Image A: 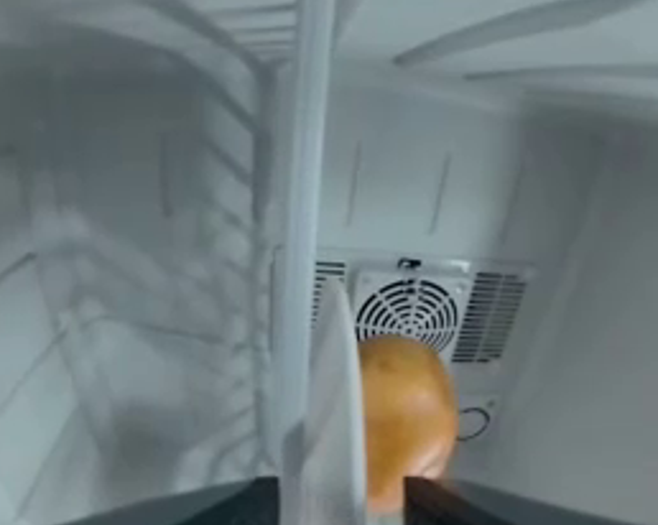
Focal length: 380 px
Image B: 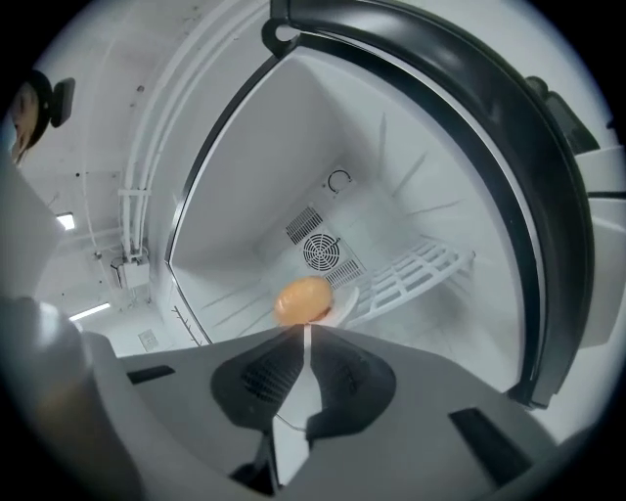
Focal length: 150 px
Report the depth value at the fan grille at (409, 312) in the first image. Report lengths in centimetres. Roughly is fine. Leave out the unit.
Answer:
28
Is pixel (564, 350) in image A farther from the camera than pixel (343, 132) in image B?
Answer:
Yes
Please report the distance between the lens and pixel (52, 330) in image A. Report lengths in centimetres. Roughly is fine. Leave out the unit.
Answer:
23
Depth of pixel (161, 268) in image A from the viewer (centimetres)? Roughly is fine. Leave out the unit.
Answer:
26
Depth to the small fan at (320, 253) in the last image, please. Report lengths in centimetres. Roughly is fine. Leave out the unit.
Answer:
32
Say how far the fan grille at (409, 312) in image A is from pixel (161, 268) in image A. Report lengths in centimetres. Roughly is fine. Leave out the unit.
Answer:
18
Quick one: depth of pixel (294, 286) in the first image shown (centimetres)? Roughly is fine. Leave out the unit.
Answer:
8
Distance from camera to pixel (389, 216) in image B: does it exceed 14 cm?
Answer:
Yes
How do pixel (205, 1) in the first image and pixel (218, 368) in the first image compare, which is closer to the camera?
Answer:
pixel (205, 1) in the first image
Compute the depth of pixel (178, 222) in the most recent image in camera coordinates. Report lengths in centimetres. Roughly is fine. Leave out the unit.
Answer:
17
